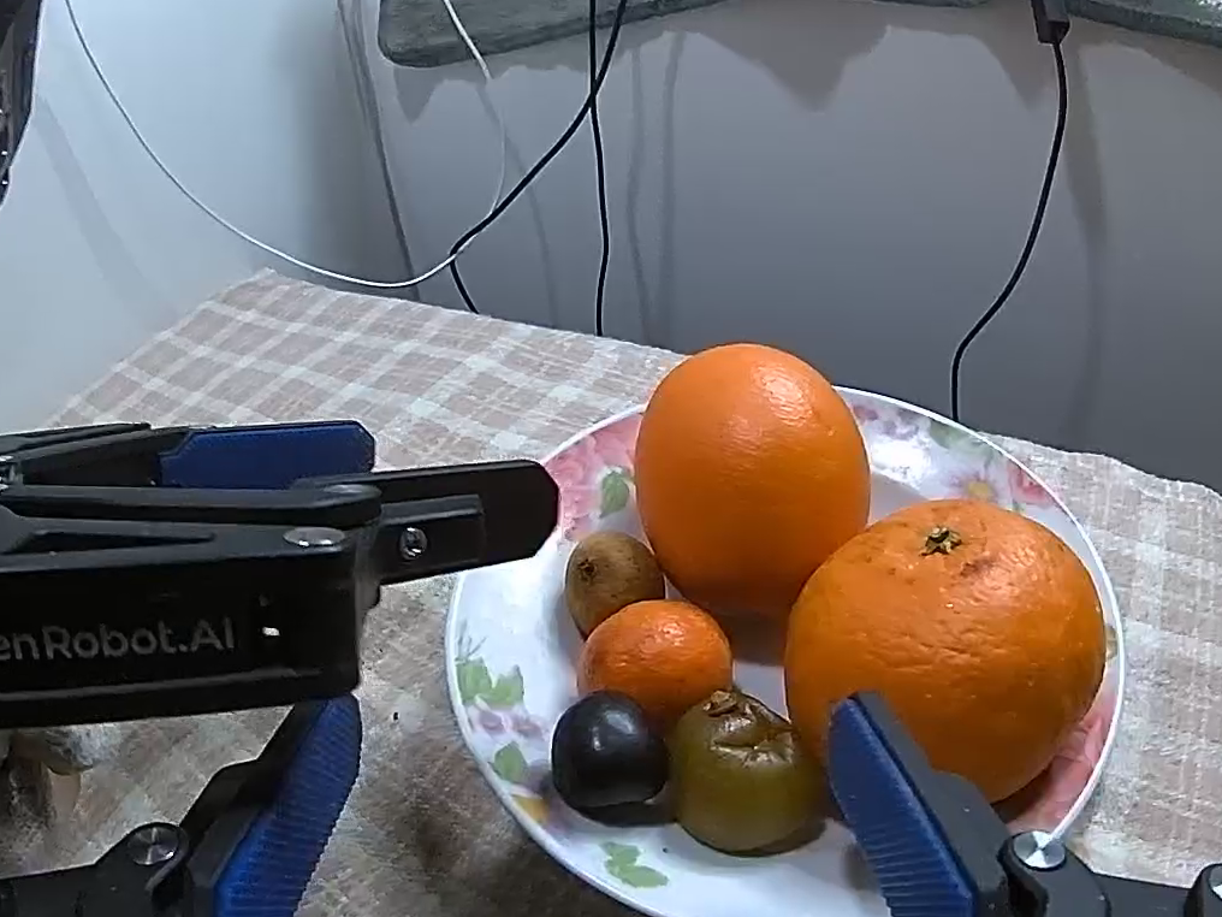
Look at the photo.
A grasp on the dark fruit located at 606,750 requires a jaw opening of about 2.4 centimeters.
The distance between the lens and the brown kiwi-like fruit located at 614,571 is 19.4 centimeters.
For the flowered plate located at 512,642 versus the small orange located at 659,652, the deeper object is the flowered plate.
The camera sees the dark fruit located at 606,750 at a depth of 14.7 centimeters.
